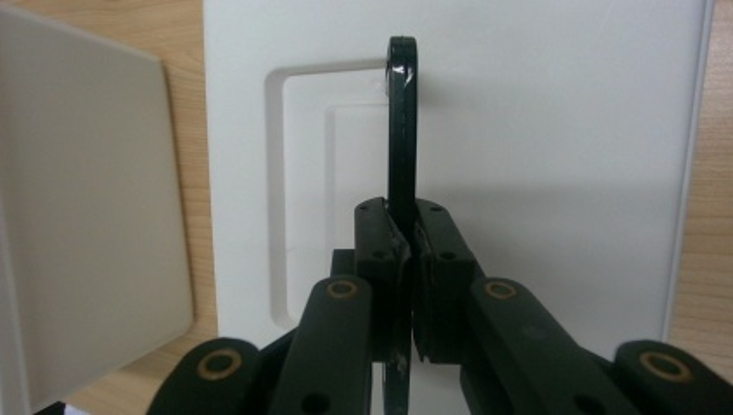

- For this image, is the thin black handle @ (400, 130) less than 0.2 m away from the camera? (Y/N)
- Y
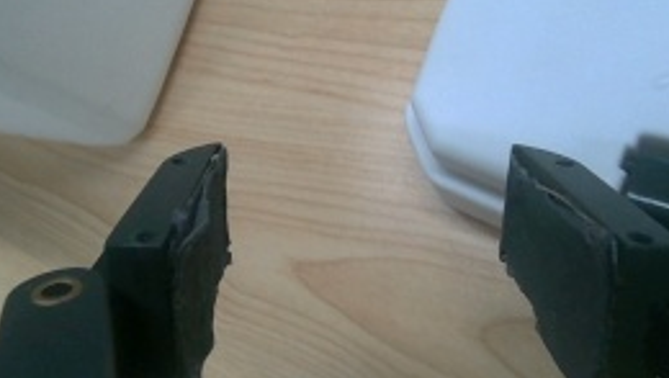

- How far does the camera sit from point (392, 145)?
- 0.167 m
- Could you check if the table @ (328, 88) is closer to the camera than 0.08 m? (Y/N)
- N
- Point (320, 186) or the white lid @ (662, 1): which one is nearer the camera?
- The white lid @ (662, 1)
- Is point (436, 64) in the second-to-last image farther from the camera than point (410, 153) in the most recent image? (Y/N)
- Y
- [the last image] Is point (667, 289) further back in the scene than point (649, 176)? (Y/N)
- N
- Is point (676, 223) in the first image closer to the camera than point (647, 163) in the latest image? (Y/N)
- N
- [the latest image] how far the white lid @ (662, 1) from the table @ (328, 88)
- 0.099 m
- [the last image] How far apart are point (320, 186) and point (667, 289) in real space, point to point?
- 0.115 m
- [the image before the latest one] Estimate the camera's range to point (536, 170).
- 0.189 m
